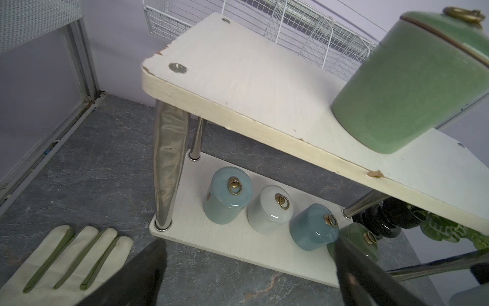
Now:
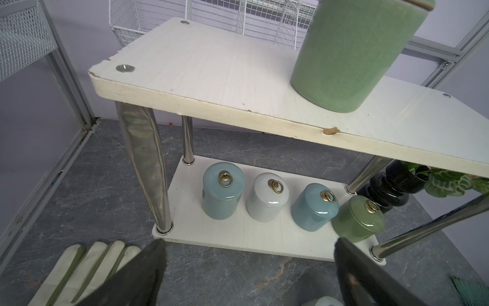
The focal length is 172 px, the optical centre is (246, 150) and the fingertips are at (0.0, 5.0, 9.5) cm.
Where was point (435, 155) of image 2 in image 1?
[464, 213]
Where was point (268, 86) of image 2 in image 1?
[312, 111]
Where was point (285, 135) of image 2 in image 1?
[328, 169]
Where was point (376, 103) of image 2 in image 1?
[411, 148]
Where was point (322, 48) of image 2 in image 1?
[377, 88]
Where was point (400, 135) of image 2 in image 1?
[433, 187]
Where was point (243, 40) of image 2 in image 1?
[284, 54]
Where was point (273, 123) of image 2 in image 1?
[321, 155]
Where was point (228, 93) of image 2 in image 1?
[278, 114]
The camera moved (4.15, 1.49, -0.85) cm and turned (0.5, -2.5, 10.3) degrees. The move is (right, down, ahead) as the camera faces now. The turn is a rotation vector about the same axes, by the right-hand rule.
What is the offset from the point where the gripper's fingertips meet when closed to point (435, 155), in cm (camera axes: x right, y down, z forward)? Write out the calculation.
Match in image 1: (464, 213)
Lens distortion: small
Corrected for the turn = (464, 213) rotated by (-0.5, 2.5, -10.3) degrees = (494, 175)
Parallax in x = 494 - 435 = 59 px
Pixels from centre = 494 - 246 = 248 px
Depth = (focal length * move right - pixels from centre * move ahead) / parallax = (172 * 4.15 - 248 * (-0.85)) / 59 = (713.8 - (-210.8)) / 59 = 924.6 / 59 = 15.7 cm
Right of the camera = (x - centre x) * depth / focal length = (435 - 246) * 15.7 / 172 = 17.3 cm
Down from the camera = (y - centre y) * depth / focal length = (155 - 150) * 15.7 / 172 = 0.5 cm
Offset = (right, down, depth) - fingertips = (17.3, 0.5, 15.7) - (0.0, 5.0, 9.5) = (17.3, -4.5, 6.2) cm
Between the fingers? no
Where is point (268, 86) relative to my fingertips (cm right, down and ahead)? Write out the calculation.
Match in image 1: (312, 111)
Lens distortion: small
Corrected for the turn = (312, 111) rotated by (-0.5, 2.5, -10.3) degrees = (312, 100)
Parallax in x = 312 - 268 = 44 px
Pixels from centre = 312 - 246 = 66 px
Depth = (focal length * move right - pixels from centre * move ahead) / parallax = (172 * 4.15 - 66 * (-0.85)) / 44 = (713.8 - (-56.1)) / 44 = 769.9 / 44 = 17.5 cm
Right of the camera ~ 2.2 cm
Down from the camera ~ -6.1 cm
Offset = (right, down, depth) - fingertips = (2.2, -6.1, 17.5) - (0.0, 5.0, 9.5) = (2.2, -11.1, 8.0) cm
Between the fingers? no
